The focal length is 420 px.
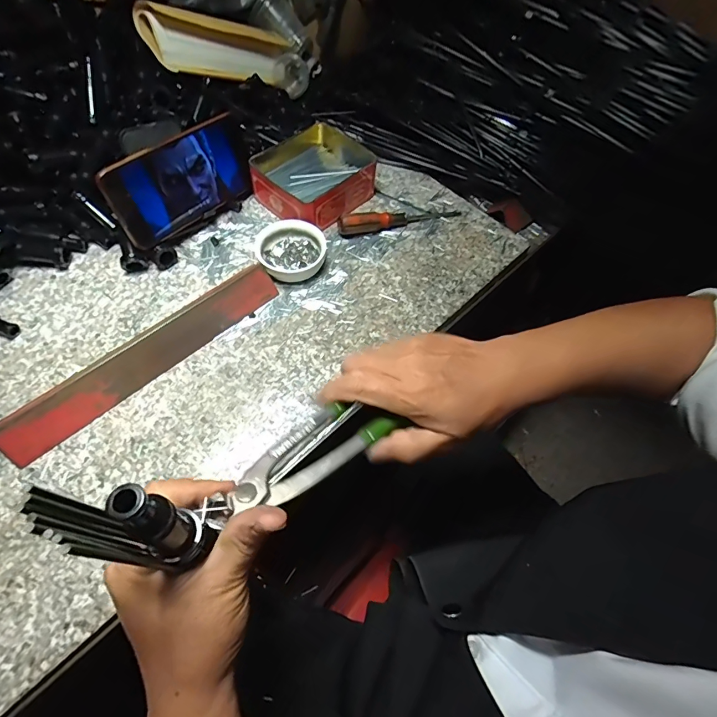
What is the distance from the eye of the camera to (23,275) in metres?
0.429

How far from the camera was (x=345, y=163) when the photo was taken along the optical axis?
0.541 meters

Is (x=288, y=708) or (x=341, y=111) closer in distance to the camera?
(x=288, y=708)

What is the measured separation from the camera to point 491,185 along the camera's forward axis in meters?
0.535

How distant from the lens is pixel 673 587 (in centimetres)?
21.7

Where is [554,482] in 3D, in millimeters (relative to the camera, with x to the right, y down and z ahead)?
(543, 344, 1167)

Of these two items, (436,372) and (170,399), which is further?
(170,399)

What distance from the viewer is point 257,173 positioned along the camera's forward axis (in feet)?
1.530

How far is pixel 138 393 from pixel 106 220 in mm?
200

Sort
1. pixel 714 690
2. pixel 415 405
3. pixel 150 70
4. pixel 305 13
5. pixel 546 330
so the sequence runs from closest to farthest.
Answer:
1. pixel 714 690
2. pixel 415 405
3. pixel 546 330
4. pixel 150 70
5. pixel 305 13

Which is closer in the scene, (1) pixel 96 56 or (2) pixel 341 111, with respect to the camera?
(1) pixel 96 56

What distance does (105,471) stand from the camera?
336mm

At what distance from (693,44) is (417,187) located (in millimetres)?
331

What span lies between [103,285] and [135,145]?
0.456 feet

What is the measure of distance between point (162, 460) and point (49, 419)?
9.5 centimetres

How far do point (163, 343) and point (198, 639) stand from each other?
25.4cm

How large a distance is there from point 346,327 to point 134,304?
0.212m

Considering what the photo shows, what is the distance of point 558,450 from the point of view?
3.764ft

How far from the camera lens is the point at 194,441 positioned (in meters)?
0.352

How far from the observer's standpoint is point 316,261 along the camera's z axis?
440mm

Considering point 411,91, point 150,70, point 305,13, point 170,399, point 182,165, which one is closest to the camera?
point 170,399

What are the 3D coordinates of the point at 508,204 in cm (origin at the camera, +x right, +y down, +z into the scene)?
(19.0, -19.4, 53.1)

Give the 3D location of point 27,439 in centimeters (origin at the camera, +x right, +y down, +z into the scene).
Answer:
(-26.1, 6.4, 33.2)
